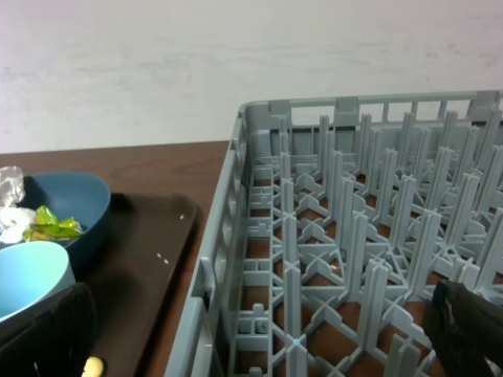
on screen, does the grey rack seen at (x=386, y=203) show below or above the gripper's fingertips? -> Above.
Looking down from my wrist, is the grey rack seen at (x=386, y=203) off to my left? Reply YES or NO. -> NO.
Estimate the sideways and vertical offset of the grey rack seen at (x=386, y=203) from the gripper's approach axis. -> Right 13.8 cm, down 9.6 cm.
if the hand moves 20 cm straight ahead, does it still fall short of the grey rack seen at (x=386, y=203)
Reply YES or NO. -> YES.
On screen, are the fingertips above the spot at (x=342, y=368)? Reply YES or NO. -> YES.
